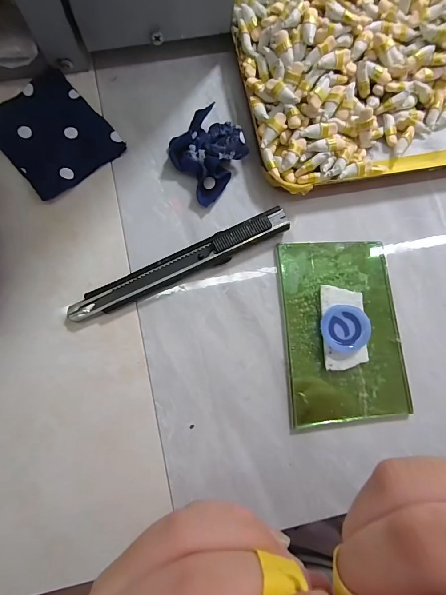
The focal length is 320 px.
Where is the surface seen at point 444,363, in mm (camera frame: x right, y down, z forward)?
(133, 39, 197)

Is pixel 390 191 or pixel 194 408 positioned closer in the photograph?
pixel 194 408

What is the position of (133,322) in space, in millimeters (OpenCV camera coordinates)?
(-52, 14, 182)

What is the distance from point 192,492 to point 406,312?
6.41 inches

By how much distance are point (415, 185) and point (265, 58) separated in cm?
12.2

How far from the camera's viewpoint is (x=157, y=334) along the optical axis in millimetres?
183

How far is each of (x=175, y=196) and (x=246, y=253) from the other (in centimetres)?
5.5

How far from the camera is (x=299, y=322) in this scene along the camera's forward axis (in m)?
0.186

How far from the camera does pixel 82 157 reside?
7.38 inches

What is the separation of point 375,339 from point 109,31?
0.231 metres

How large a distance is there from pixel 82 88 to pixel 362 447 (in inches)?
10.73

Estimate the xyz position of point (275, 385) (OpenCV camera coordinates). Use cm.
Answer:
(3.0, 5.1, 18.6)

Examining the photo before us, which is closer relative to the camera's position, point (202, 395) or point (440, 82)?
point (202, 395)

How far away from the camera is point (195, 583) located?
0.095m

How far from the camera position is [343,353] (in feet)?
0.600

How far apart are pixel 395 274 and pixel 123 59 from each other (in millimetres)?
218

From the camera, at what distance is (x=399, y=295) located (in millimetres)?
198

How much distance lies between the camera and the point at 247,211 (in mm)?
193

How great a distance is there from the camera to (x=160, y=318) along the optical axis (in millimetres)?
183

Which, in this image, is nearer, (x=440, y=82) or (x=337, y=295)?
(x=337, y=295)

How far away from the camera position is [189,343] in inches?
7.25
